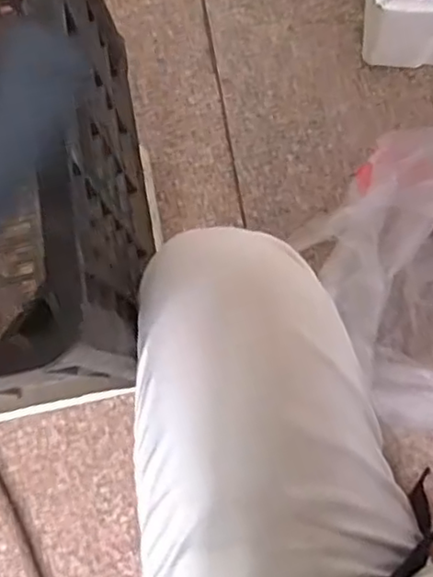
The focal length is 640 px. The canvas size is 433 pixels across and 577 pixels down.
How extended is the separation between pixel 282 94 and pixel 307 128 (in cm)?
6.3

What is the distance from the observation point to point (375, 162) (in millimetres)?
768

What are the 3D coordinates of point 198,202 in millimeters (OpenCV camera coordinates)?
(-24, -118, 857)

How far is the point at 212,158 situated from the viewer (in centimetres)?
86.8

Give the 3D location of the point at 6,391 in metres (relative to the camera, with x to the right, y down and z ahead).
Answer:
(-0.175, 0.084, 0.562)

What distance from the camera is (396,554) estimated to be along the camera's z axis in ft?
1.480

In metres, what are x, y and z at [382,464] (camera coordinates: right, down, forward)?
(0.120, 0.124, 0.475)

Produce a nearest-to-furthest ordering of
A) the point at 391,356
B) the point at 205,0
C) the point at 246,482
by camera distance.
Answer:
1. the point at 246,482
2. the point at 391,356
3. the point at 205,0

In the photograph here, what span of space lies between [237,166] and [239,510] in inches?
21.91

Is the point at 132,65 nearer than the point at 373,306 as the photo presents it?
No

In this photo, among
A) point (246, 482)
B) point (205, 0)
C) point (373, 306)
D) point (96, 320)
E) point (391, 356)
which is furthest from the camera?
point (205, 0)

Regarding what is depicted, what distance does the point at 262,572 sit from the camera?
15.61 inches

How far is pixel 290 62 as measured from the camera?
34.46 inches

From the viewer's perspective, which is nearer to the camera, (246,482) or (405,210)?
(246,482)

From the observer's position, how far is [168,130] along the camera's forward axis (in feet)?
2.874

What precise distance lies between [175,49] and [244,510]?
693 millimetres

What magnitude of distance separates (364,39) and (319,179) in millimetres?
217

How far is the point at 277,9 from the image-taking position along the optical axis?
88.9 centimetres

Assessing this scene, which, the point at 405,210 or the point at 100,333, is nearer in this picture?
the point at 100,333

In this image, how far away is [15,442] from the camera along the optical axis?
834mm

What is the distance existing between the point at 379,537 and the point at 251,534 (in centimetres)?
10.4

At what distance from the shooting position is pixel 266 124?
0.868m

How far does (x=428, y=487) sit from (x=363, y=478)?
0.396 m
